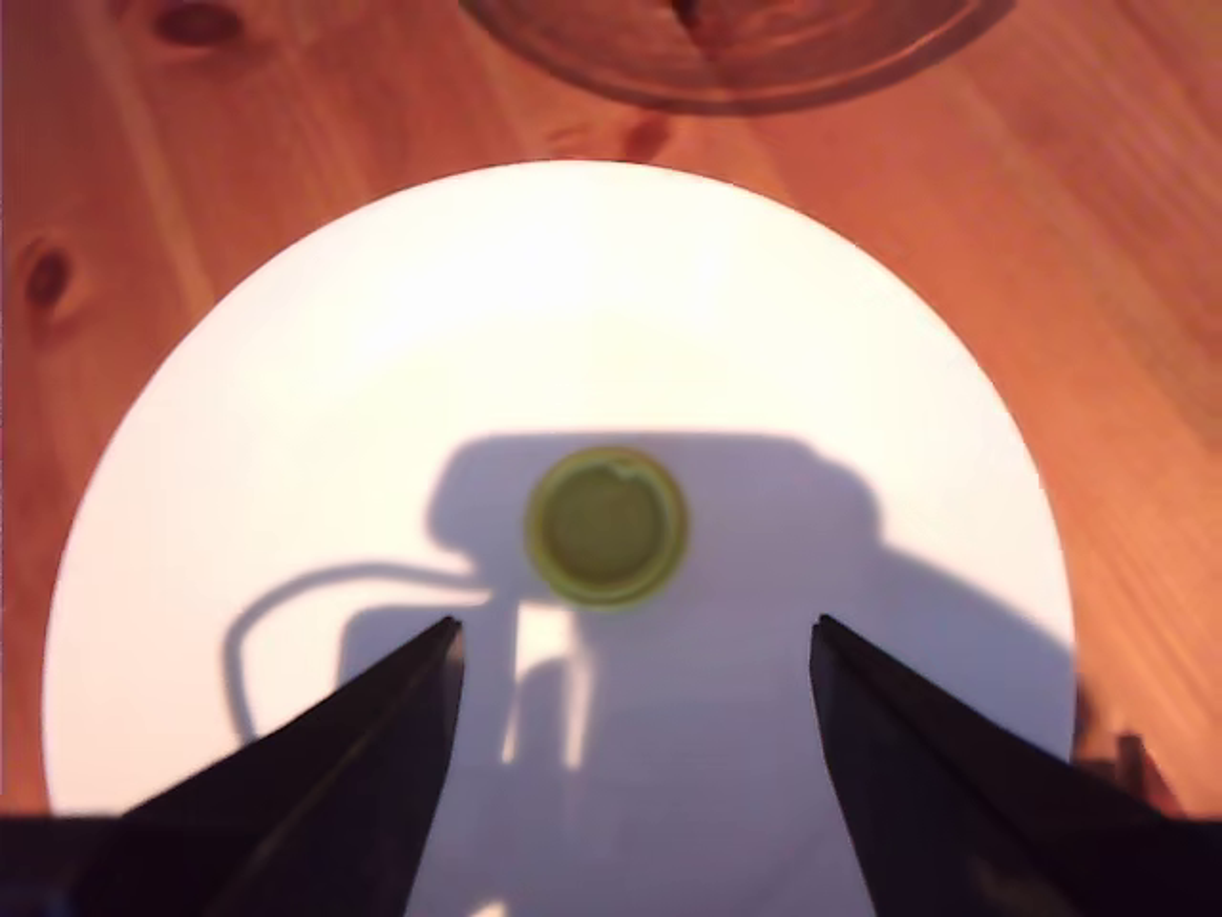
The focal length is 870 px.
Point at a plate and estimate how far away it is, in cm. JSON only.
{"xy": [289, 383], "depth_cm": 19.6}
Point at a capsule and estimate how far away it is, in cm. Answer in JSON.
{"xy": [606, 526], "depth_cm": 18.0}
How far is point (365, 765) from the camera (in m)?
0.09
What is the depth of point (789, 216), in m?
0.19
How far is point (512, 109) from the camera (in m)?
0.23
